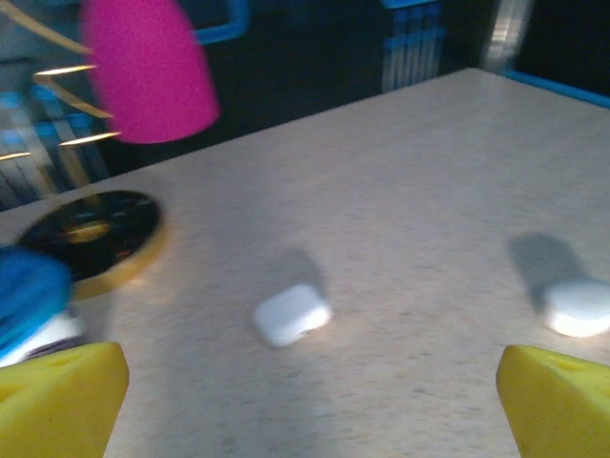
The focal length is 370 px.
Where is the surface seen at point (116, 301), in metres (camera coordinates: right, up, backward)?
(-0.175, -0.068, -0.343)

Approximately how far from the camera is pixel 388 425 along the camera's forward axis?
24.9 cm

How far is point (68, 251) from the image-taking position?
0.37m

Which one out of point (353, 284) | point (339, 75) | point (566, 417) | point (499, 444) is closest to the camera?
point (566, 417)

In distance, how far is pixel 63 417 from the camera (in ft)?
0.23

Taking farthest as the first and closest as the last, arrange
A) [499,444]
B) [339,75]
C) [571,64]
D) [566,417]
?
[571,64] > [339,75] > [499,444] > [566,417]

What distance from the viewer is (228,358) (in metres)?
0.29

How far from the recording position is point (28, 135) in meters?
0.44

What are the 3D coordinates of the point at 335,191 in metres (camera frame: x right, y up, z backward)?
(0.037, 0.046, -0.457)

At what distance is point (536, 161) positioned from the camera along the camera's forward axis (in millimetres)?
483

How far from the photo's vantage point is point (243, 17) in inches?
19.50

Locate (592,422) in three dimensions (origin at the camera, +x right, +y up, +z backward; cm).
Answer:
(4.9, -3.3, -6.2)

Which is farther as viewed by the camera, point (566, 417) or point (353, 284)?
point (353, 284)

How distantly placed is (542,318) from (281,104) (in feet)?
1.51

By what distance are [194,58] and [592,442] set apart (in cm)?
29.9

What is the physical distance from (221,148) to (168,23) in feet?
1.01

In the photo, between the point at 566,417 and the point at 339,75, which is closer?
the point at 566,417

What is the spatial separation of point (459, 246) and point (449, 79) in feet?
1.58

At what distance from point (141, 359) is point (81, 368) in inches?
9.75

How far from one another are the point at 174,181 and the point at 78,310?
0.697 feet

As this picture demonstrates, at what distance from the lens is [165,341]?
30.9cm

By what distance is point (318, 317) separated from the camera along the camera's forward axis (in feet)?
0.98

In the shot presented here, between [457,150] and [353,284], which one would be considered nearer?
[353,284]
